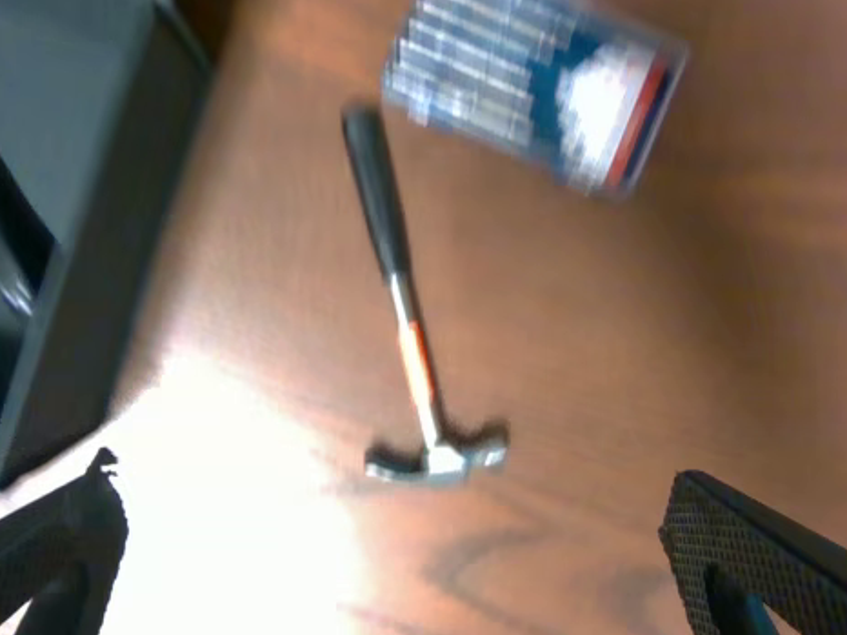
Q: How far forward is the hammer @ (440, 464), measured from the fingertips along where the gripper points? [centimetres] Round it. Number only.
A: 16
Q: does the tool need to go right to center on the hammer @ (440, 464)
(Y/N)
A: Y.
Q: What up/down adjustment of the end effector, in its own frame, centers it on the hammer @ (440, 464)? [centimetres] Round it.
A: 12 down
